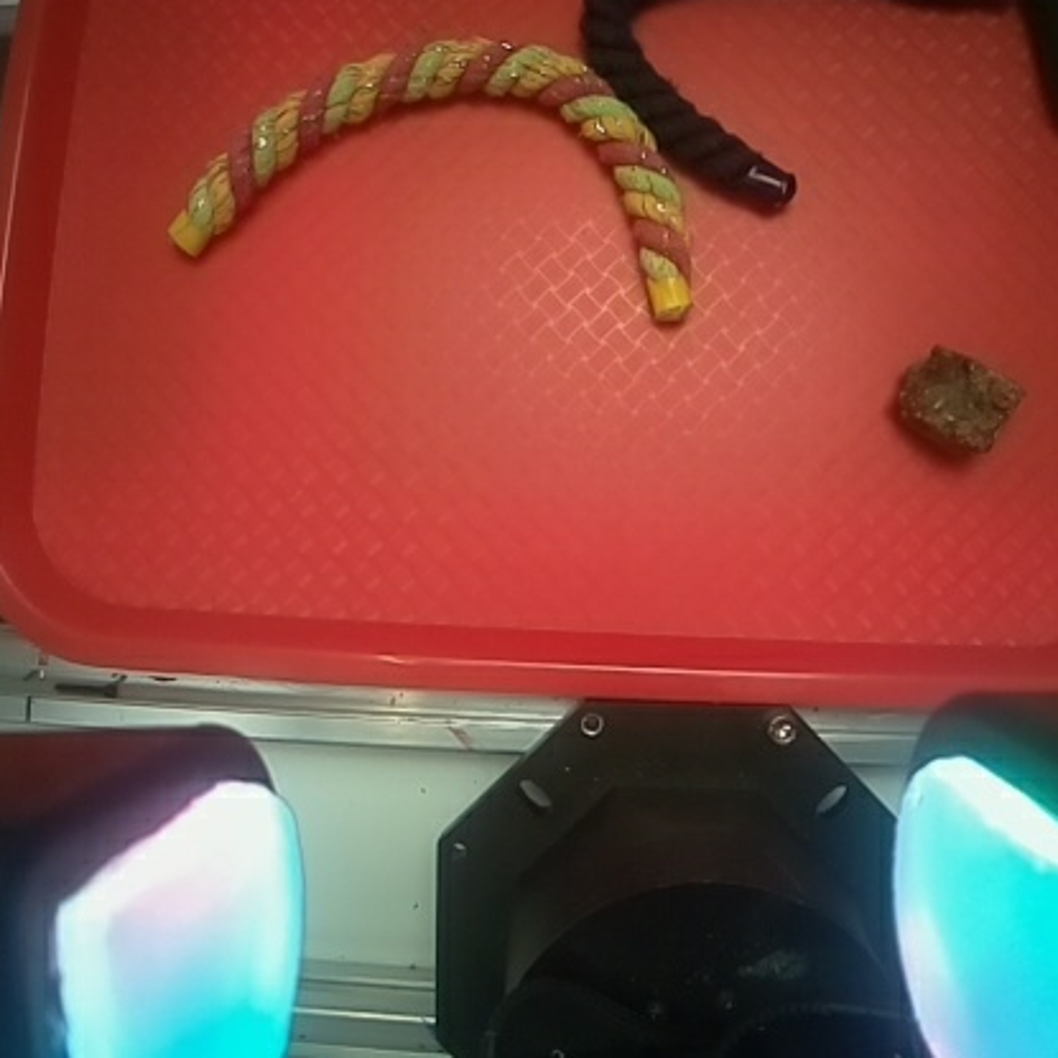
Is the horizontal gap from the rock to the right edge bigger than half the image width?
No

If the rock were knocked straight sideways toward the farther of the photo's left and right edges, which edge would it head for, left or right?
Left

